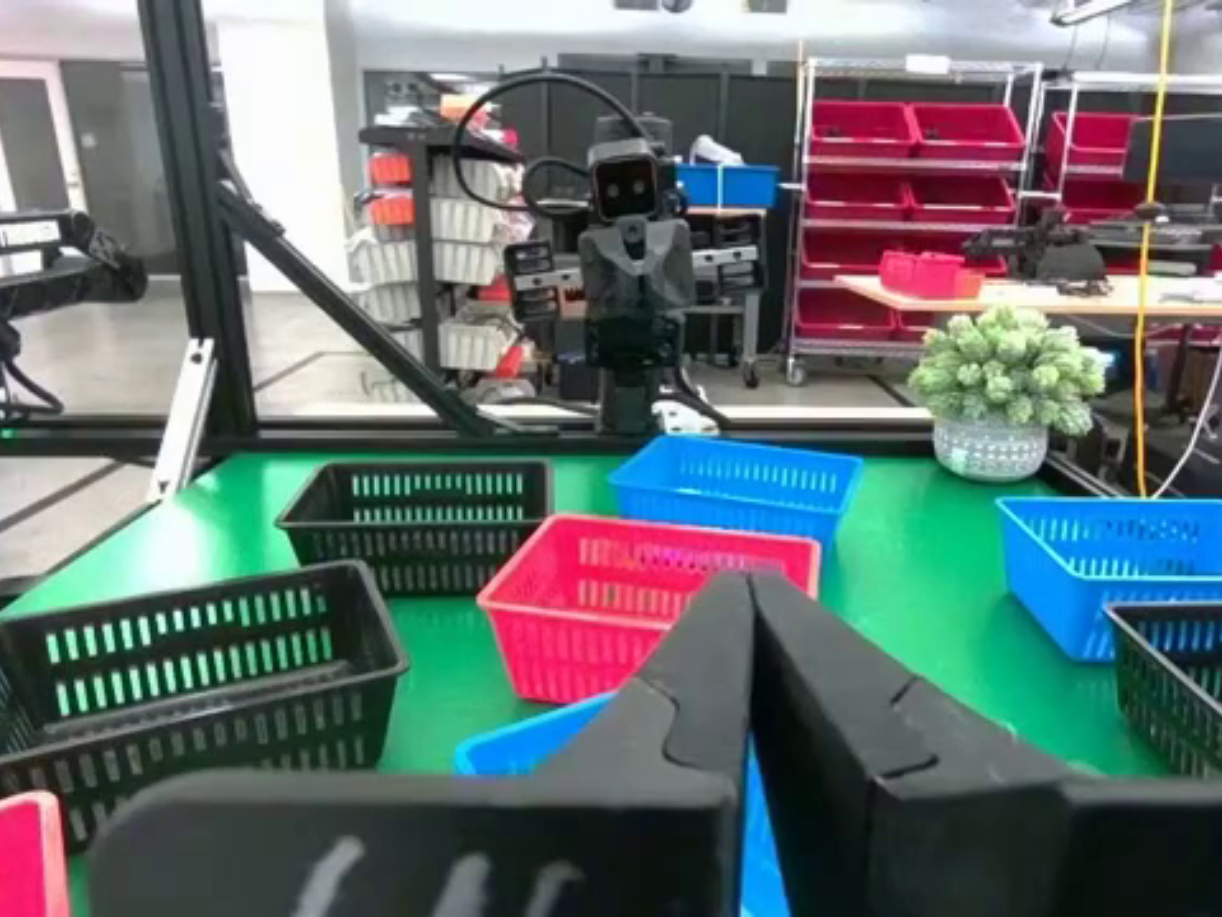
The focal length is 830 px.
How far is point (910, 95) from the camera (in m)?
4.132
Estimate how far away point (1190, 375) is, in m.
3.510
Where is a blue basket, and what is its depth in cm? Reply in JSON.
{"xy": [1098, 551], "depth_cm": 52.2}
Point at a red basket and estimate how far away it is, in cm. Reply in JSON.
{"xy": [622, 569], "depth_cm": 46.3}
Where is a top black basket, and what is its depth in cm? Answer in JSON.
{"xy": [451, 533], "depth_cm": 46.8}
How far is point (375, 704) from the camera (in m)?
0.324
